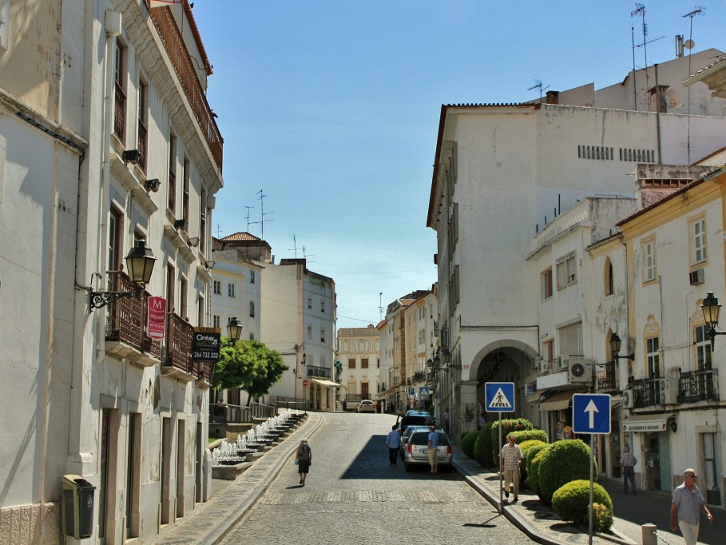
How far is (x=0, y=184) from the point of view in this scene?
34.1ft

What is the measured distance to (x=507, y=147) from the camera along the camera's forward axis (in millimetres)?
41552

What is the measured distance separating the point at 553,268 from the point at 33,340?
28.4 m

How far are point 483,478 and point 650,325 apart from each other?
6.50 m

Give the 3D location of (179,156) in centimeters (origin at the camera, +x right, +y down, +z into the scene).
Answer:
(-379, -240, 2012)

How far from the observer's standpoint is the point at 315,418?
196 ft

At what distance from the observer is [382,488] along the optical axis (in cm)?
2575

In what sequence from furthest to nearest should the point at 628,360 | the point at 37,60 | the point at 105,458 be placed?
the point at 628,360 > the point at 105,458 > the point at 37,60

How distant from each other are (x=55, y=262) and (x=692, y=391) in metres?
18.3

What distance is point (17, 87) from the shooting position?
35.7 feet

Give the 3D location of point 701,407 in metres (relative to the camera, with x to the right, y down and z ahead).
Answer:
(8.44, 3.37, 24.22)

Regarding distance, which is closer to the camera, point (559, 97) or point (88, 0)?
point (88, 0)

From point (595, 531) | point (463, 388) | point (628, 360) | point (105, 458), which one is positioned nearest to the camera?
point (105, 458)

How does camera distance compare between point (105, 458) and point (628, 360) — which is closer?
point (105, 458)

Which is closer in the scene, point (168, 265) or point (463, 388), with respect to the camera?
point (168, 265)

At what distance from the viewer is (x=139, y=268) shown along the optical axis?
12.5 m

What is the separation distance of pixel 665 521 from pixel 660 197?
1439cm

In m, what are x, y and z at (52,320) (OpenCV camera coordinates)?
(-3.65, 0.56, 11.46)

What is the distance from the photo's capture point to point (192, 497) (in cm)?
2140

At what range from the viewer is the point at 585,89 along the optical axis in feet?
155

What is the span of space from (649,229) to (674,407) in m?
5.45

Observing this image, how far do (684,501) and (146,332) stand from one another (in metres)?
8.40

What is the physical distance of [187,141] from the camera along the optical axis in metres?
21.0
